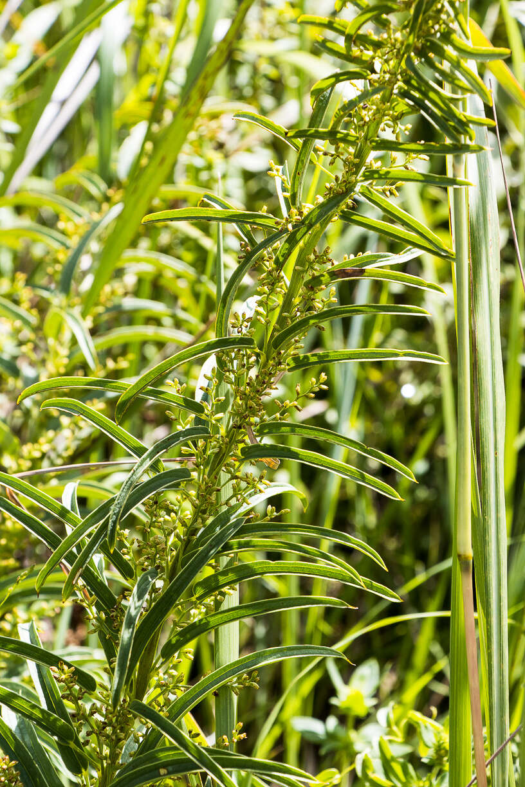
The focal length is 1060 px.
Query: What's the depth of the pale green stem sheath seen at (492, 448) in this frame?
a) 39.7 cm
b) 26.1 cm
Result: a) 39.7 cm
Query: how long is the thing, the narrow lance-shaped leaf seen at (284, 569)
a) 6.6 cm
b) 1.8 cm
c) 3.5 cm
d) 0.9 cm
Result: a) 6.6 cm
